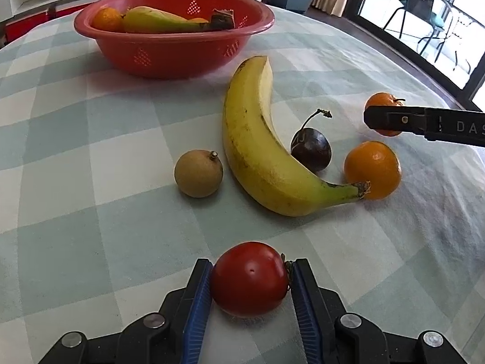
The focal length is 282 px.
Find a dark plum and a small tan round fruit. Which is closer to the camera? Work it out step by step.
Dark plum: pixel (311, 151), depth: about 18.1 cm
Small tan round fruit: pixel (198, 174), depth: about 15.2 cm
Compare the depths: 15.2 < 18.1
Closer: small tan round fruit
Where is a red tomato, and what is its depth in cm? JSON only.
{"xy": [250, 278], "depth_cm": 10.9}
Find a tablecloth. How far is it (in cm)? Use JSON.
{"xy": [32, 187], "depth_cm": 14.6}
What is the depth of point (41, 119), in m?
0.182
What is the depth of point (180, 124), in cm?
20.2
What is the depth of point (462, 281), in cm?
15.6
